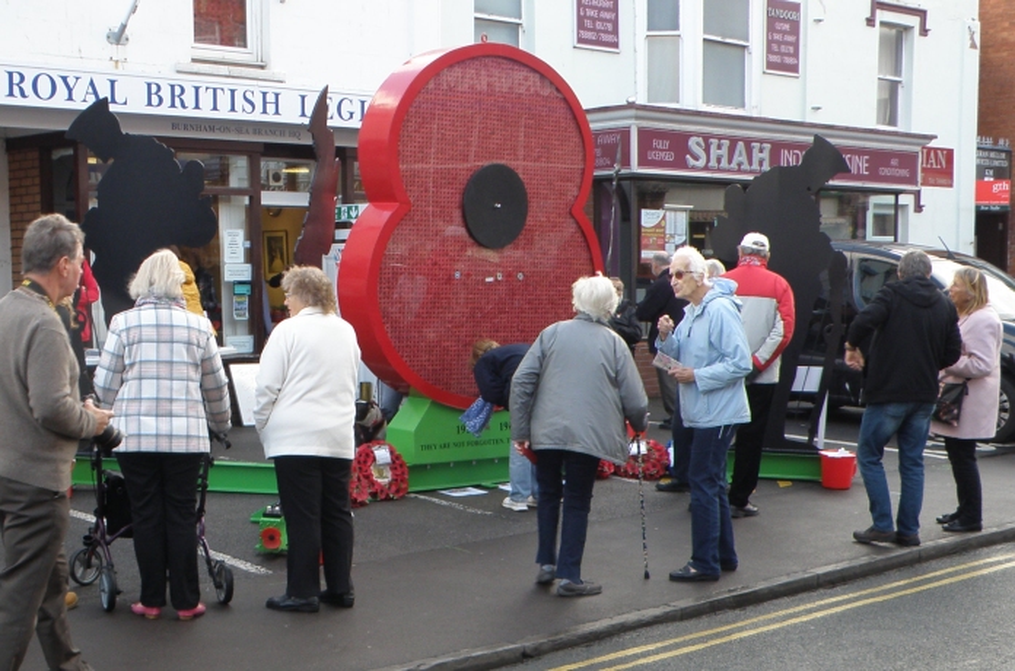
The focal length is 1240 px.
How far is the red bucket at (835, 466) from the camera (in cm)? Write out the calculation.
Edge pixels: (837, 448), (837, 490)
Real size: about 32.6 cm
Size in the image = 490 - 448 = 42 px
Distance from the camera = focal length * real size / size in the image = 1240 * 32.6 / 42 = 962.5 cm
